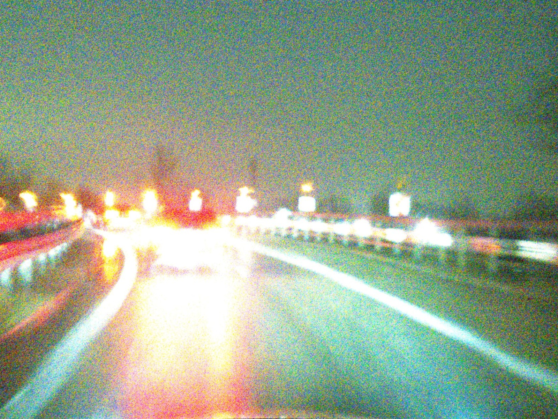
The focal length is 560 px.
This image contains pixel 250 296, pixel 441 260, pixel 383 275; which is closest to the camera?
pixel 250 296

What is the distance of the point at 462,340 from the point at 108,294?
18.1ft

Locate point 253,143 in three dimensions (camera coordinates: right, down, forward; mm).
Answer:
(-1469, -3618, 32313)

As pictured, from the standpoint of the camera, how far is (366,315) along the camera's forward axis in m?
7.73

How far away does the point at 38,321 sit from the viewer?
6976mm

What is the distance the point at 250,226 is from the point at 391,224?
1573cm

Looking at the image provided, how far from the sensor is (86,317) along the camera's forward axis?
7.33 meters

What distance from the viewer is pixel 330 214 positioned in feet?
82.3

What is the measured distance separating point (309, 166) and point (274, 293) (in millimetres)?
15895

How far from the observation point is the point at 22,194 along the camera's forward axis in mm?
62145

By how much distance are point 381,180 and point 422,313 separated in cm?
1005

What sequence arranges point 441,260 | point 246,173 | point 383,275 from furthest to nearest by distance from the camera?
point 246,173 → point 441,260 → point 383,275

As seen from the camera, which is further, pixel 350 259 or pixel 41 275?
pixel 350 259

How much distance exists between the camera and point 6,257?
7715mm

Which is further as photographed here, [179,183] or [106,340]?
[179,183]

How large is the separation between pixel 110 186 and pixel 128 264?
40.4 meters

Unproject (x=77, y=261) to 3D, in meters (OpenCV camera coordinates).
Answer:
(-4.67, 1.15, 12.92)

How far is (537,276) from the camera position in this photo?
398 inches

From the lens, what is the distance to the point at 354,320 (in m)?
7.40

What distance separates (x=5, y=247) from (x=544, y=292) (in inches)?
338

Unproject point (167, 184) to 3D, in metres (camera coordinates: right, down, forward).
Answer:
(-9.20, -1.97, 46.16)

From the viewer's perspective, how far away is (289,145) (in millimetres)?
25058

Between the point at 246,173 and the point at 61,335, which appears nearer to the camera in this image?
the point at 61,335
